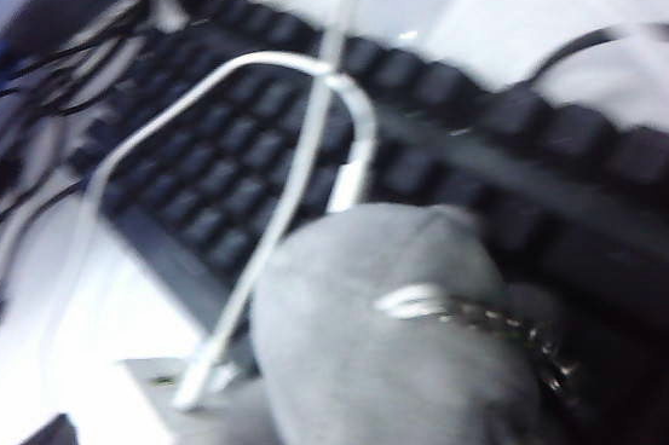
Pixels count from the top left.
do i go right to grab the keyboard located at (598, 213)?
yes
To aim straight at the keyboard, how far up or down in the end effector's frame should the gripper travel? Use metres.
up: 0.005
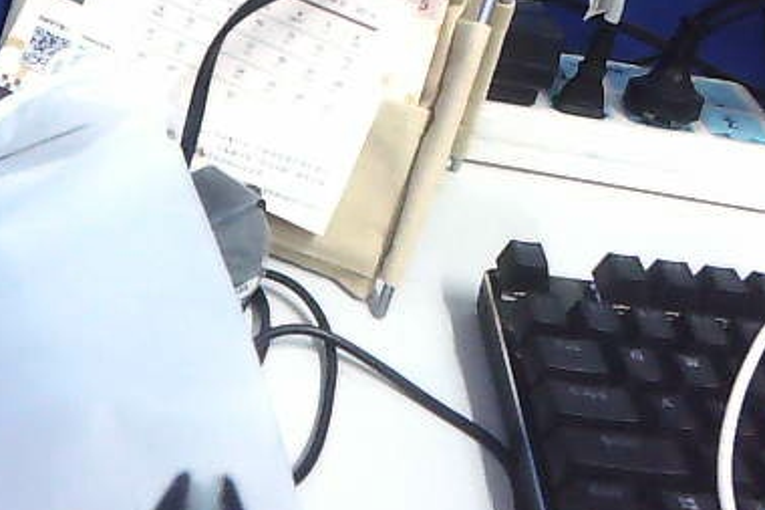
do i go right to grab the white bag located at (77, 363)?
no
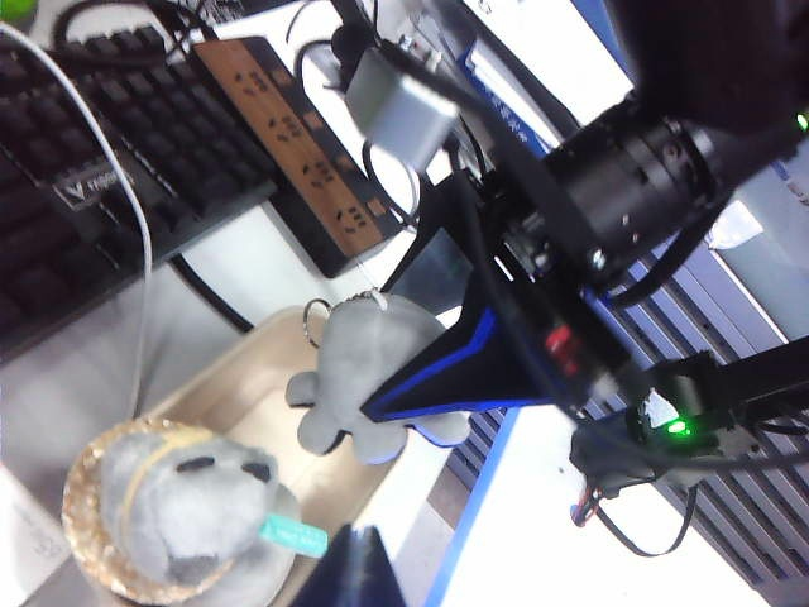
do i go right to grab the keyboard located at (197, 167)?
no
